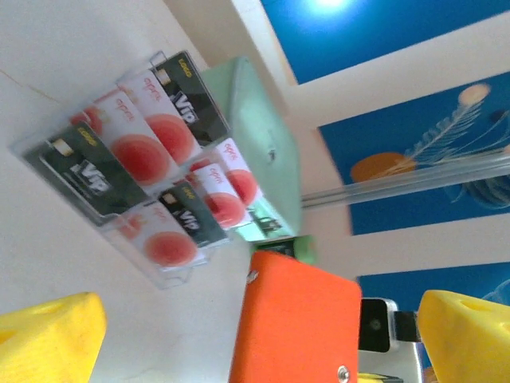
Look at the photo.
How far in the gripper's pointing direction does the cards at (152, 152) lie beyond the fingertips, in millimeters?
Looks like 193 millimeters.
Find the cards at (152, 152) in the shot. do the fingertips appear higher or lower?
The fingertips are lower in the shot.
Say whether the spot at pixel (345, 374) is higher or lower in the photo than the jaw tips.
The spot at pixel (345, 374) is lower in the photo.
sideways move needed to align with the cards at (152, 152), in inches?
3.7 inches to the left.
